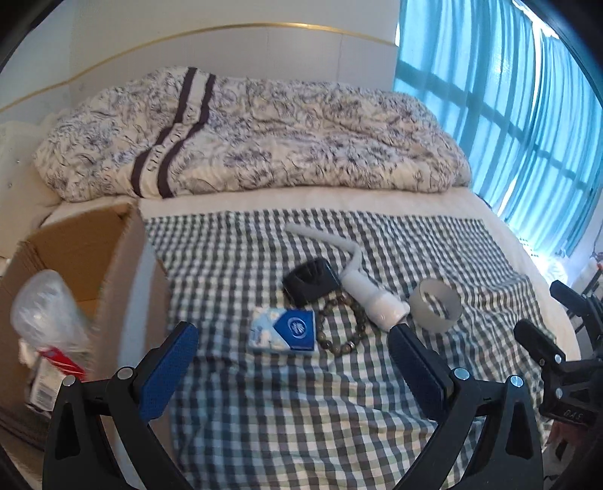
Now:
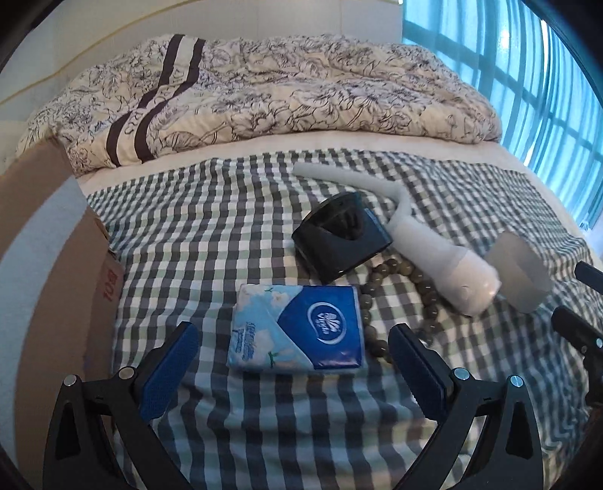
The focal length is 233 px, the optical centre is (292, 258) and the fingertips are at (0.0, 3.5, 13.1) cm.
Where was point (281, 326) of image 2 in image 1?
[274, 328]
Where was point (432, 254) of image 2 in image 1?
[364, 294]
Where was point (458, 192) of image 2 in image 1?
[404, 245]
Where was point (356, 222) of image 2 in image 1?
[319, 275]
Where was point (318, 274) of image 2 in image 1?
[295, 302]
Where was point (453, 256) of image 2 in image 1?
[375, 296]
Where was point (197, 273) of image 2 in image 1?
[223, 298]
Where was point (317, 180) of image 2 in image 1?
[300, 237]
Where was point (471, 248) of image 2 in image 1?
[400, 289]
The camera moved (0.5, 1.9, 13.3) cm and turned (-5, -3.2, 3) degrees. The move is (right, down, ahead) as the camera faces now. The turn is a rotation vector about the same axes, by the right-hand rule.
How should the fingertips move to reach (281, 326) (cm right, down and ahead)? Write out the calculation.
Same point in image 1: (274, 328)
Lens distortion: too large to triangulate
Depth ≈ 12.2 cm
Right of the camera = (x − centre x) × depth ÷ focal length = (281 − 292) × 12.2 ÷ 233 = -0.6 cm
Down from the camera = (y − centre y) × depth ÷ focal length = (326 − 258) × 12.2 ÷ 233 = 3.6 cm
From the fingertips = (right, down, depth) − fingertips = (-0.6, 3.6, 12.2) − (0.0, 3.5, 13.1) = (-0.6, 0.1, -0.9) cm
If I closed now, would that point be between the fingertips? yes
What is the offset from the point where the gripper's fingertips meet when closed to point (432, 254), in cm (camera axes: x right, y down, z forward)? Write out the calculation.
Same point in image 1: (364, 294)
Lens distortion: too large to triangulate
Depth ≈ 15.2 cm
Right of the camera ≈ 10.5 cm
Down from the camera ≈ -0.3 cm
From the fingertips = (right, down, depth) − fingertips = (10.5, -0.3, 15.2) − (0.0, 3.5, 13.1) = (10.5, -3.8, 2.1) cm
If I closed now, would that point be between the fingertips? no
